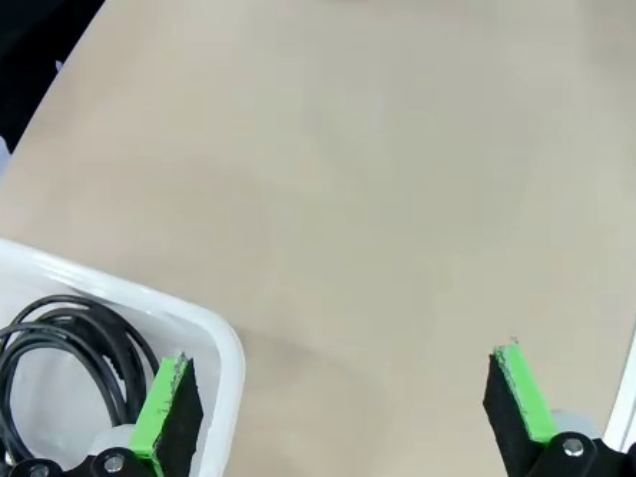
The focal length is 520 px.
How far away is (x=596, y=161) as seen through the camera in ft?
1.355

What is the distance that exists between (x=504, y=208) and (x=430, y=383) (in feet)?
0.506

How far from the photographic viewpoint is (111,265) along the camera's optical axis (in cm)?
42.2

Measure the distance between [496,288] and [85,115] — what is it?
407 millimetres

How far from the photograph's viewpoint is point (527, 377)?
0.117 meters

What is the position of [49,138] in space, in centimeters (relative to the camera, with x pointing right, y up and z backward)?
(-26.7, 9.8, -46.3)

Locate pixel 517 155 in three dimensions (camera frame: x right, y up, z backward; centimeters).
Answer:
(17.0, 7.1, -42.0)

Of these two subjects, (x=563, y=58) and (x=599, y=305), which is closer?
(x=599, y=305)

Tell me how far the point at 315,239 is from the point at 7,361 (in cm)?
26.6

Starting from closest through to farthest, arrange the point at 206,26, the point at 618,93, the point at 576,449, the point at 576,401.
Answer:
the point at 576,449, the point at 576,401, the point at 618,93, the point at 206,26

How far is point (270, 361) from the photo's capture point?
1.284 ft

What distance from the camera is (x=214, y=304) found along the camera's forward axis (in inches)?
15.99

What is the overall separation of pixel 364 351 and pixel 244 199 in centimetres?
15.7

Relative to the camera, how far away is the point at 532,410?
0.106 metres

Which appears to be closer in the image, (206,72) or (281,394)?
(281,394)

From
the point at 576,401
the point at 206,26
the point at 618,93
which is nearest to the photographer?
the point at 576,401

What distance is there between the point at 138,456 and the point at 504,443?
0.085m

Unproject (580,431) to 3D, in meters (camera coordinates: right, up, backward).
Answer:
(0.056, -0.042, -0.097)

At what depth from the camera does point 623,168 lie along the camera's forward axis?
0.409 m

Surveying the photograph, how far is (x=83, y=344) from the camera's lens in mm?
333

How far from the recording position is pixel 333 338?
1.287ft

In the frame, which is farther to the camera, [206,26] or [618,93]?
[206,26]

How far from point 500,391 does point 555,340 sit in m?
0.293
